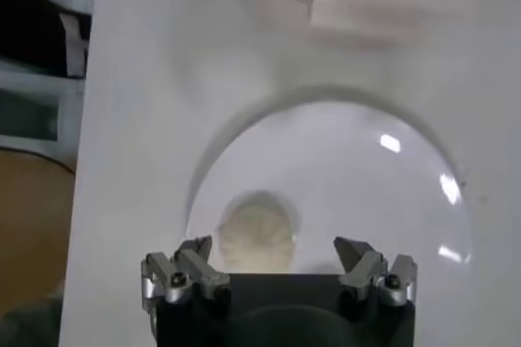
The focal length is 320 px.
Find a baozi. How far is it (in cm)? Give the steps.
Location: (257, 233)
Edges: (219, 238), (293, 238)
Size in the image = 293 - 219 = 74 px
Actual size ≈ 8.3 cm
Distance from the camera = focal length * actual size / size in the image = 320 * 8.3 / 74 = 35.9 cm
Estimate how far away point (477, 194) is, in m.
0.382
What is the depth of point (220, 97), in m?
0.362
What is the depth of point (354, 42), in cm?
37.0
